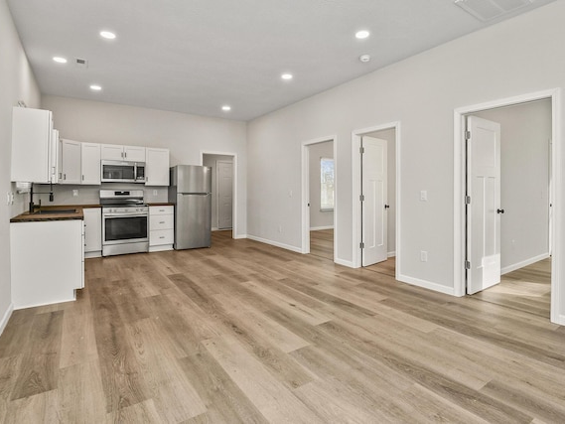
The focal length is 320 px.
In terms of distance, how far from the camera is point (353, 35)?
11.1 feet

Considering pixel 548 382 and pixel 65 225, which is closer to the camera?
pixel 548 382

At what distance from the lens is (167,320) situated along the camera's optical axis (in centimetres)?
289

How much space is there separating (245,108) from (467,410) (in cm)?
599

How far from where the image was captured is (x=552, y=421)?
5.18ft

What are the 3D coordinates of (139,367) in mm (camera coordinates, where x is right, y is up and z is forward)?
(-940, -1027, 2102)

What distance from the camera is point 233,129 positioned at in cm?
755

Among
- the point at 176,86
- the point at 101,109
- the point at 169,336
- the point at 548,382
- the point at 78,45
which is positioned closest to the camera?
the point at 548,382

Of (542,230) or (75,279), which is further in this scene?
(542,230)

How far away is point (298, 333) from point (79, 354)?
63.1 inches

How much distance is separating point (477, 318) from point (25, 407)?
3369 mm

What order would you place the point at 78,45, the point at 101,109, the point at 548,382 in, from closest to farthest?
the point at 548,382 < the point at 78,45 < the point at 101,109

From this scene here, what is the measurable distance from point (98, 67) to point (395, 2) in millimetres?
3832

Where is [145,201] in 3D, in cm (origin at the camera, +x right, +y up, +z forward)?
(-279, 22, 650)

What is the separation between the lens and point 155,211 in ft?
20.1

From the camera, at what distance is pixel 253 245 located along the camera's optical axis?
6.76 meters

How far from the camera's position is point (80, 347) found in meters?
2.39

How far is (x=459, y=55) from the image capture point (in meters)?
3.40

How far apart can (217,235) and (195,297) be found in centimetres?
492

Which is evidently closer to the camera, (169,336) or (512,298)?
(169,336)

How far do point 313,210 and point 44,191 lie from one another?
649cm

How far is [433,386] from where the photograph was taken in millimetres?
1868

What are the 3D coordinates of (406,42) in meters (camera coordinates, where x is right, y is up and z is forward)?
(1.38, 1.89, 3.51)
